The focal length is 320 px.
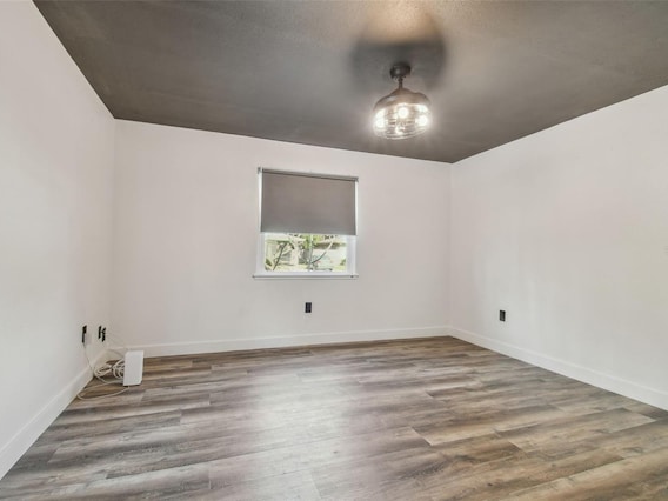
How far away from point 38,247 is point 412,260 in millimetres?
3576

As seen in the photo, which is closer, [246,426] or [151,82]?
[246,426]

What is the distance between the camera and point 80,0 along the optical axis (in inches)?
62.2

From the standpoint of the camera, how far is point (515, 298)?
3438 millimetres

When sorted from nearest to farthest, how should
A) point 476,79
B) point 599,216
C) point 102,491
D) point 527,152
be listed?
point 102,491, point 476,79, point 599,216, point 527,152

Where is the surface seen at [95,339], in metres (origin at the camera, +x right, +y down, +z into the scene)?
(-1.99, 0.74, 2.67)

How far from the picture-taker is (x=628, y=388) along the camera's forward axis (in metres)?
2.49

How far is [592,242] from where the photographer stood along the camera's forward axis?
276 cm

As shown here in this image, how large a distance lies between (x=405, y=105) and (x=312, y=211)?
1.77 metres

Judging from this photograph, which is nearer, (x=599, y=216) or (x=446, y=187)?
(x=599, y=216)

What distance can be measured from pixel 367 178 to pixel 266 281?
1744 mm

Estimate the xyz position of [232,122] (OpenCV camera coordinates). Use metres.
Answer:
(-0.98, -1.22, 3.07)

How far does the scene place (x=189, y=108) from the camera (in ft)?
9.15

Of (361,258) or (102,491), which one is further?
(361,258)

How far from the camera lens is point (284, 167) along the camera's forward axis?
3.59m

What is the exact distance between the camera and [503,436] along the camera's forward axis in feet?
6.14

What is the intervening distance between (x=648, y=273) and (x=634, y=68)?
143cm

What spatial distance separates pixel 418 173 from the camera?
13.8ft

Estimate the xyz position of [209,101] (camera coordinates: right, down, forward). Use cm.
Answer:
(-103, -123, 264)

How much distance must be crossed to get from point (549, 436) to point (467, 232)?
2603 millimetres

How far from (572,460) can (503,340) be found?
1.97 metres

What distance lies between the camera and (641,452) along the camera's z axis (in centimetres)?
177

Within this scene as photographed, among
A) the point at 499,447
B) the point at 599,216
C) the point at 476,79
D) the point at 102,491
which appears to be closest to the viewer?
the point at 102,491
